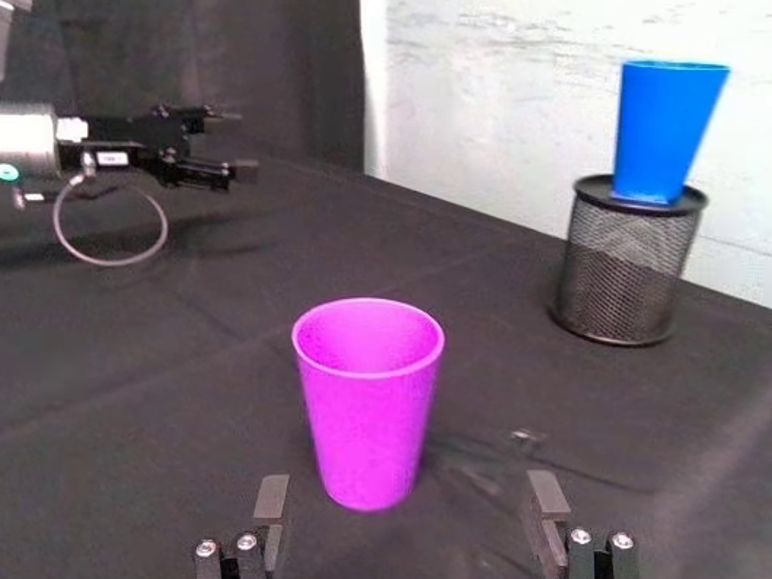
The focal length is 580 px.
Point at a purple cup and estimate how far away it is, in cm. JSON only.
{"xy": [369, 393], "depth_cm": 21.7}
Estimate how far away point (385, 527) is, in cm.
25.5
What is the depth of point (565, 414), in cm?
32.6
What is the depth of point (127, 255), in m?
0.52
